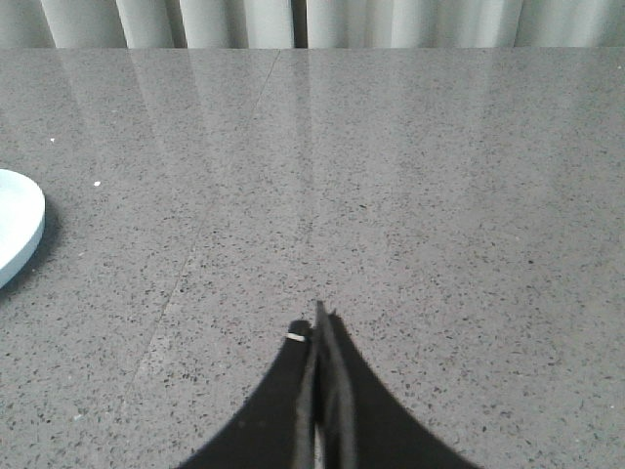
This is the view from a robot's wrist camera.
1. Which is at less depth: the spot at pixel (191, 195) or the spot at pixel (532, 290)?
The spot at pixel (532, 290).
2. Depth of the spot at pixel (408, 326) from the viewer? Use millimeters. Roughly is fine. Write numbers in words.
Two hundred eighty-seven millimetres.
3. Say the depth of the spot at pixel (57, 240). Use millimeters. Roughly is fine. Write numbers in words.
Three hundred sixty-two millimetres.
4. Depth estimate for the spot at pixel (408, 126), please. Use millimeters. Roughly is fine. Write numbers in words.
Four hundred eighty-three millimetres.
